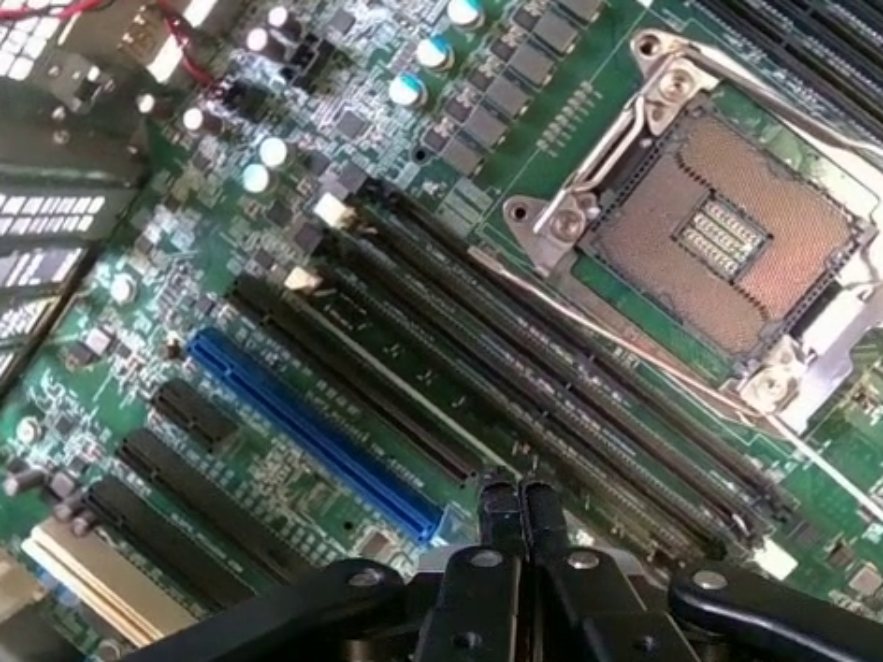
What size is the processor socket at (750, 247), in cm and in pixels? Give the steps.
True span ≈ 8.7 cm
Edge pixels: (590, 149), (882, 328)
Span in the image = sqrt((882 - 590)^2 + (328 - 149)^2) = 342 px
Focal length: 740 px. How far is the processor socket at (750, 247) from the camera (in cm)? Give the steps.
Distance = focal length * true span / span in the image = 740 * 8.7 / 342 = 18.8 cm
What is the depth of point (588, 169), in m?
0.202
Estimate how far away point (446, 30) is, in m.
0.205
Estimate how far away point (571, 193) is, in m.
0.200
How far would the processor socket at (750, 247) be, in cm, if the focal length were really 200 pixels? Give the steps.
Distance = focal length * true span / span in the image = 200 * 8.7 / 342 = 5.1 cm
